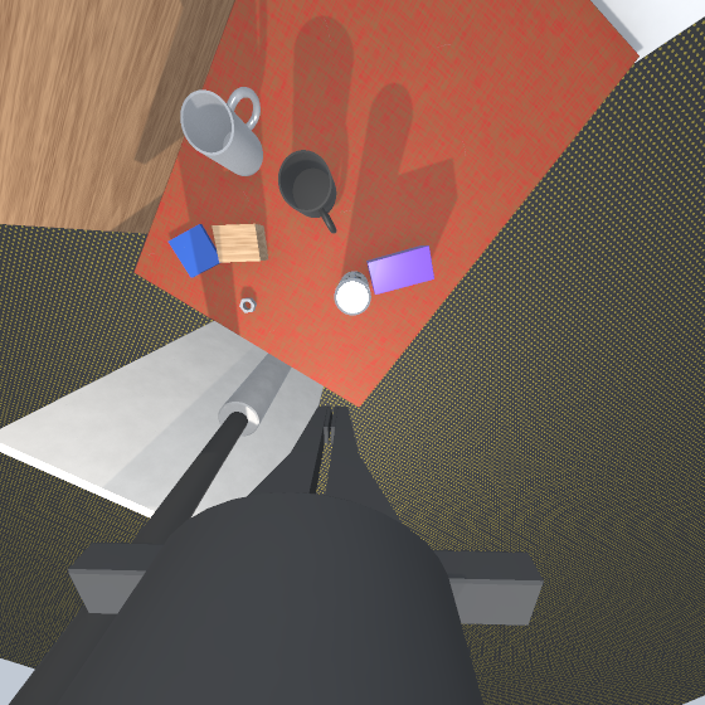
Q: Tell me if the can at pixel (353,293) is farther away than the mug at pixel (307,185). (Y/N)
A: N
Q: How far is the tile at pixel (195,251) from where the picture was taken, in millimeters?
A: roughly 496 millimeters
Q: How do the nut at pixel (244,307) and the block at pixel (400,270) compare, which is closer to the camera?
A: the block
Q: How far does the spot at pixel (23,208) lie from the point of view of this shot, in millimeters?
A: roughly 445 millimeters
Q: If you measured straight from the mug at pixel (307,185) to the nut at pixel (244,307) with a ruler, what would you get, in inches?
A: roughly 9.5 inches
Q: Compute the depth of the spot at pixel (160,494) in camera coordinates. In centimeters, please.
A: roughly 52.5 centimeters
